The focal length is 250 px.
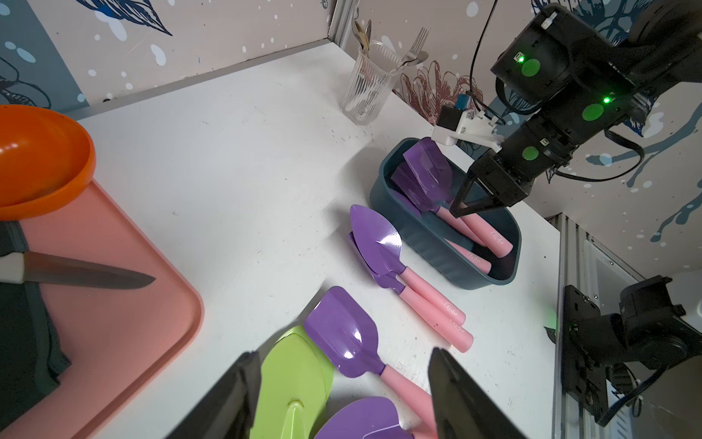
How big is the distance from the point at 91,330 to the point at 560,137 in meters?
0.478

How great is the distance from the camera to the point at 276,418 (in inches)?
8.67

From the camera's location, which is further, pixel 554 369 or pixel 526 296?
pixel 526 296

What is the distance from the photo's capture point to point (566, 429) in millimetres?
350

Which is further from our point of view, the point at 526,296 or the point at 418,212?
the point at 526,296

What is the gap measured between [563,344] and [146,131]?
698 mm

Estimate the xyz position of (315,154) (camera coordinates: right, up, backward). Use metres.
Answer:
(-0.061, 0.105, -0.430)

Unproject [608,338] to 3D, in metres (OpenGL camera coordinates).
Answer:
(0.384, -0.166, -0.389)

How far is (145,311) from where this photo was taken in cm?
23.8

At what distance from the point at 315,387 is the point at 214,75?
0.483m

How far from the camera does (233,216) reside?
1.051ft

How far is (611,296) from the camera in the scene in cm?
53.7

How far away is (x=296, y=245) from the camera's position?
33.4 centimetres

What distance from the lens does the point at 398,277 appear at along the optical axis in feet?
1.192

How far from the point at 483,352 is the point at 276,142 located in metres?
0.427

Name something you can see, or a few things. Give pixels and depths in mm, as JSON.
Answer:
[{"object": "purple shovel", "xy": [340, 332], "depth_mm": 276}, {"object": "knife", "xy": [86, 273], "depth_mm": 232}, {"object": "green blade", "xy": [293, 371], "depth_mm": 248}]

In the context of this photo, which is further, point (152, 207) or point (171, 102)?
point (171, 102)

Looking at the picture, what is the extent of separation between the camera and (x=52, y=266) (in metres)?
0.223
